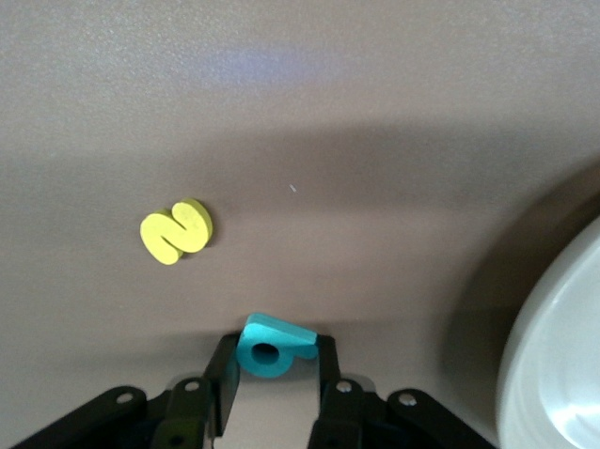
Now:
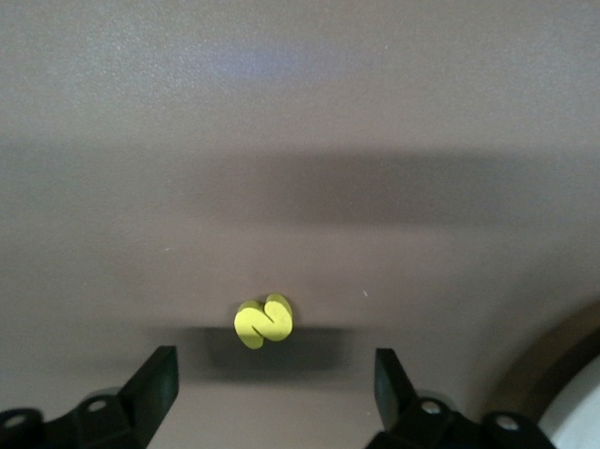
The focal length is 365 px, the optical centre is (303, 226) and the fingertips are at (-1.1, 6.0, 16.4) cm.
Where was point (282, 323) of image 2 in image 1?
[195, 229]
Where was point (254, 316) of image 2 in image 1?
[162, 224]
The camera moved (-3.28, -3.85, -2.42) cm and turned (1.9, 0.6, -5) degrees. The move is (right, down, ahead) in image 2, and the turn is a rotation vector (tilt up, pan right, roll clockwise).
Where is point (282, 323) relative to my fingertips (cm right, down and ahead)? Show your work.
Match in image 1: (195, 229)
Lens distortion: small
Without the rotation = (195, 229) rotated by (-1.9, -0.6, 5) degrees = (190, 231)
Disparity in x = 190 - 282 = -92 px
Pixels from centre = 190 - 303 = -113 px
Depth = (focal length * move right - pixels from centre * move ahead) / disparity = (365 * (-3.28) - (-113) * (-2.42)) / (-92) = (-1197.2 - 273.46) / (-92) = -1470.66 / (-92) = 16.0 cm
Right of the camera = (x - centre x) * depth / focal length = (282 - 303) * 16.0 / 365 = -0.9 cm
Down from the camera = (y - centre y) * depth / focal length = (323 - 226) * 16.0 / 365 = 4.3 cm
From the fingertips = (right, down, depth) - fingertips = (-0.9, 4.3, 16.0) - (-1.1, 6.0, 16.4) = (0.2, -1.7, -0.4) cm
Is that point where the fingertips would close? maybe
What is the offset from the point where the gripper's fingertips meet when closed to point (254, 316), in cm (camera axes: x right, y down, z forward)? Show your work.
Match in image 1: (162, 224)
Lens distortion: small
Without the rotation = (162, 224) rotated by (-1.9, -0.6, 5) degrees = (158, 224)
Disparity in x = 158 - 254 = -96 px
Pixels from centre = 158 - 303 = -145 px
Depth = (focal length * move right - pixels from centre * move ahead) / disparity = (365 * (-3.28) - (-145) * (-2.42)) / (-96) = (-1197.2 - 350.9) / (-96) = -1548.1 / (-96) = 16.1 cm
Right of the camera = (x - centre x) * depth / focal length = (254 - 303) * 16.1 / 365 = -2.2 cm
Down from the camera = (y - centre y) * depth / focal length = (316 - 226) * 16.1 / 365 = 4.0 cm
From the fingertips = (right, down, depth) - fingertips = (-2.2, 4.0, 16.1) - (-1.1, 6.0, 16.4) = (-1.1, -2.0, -0.3) cm
Is that point where the fingertips would close? no
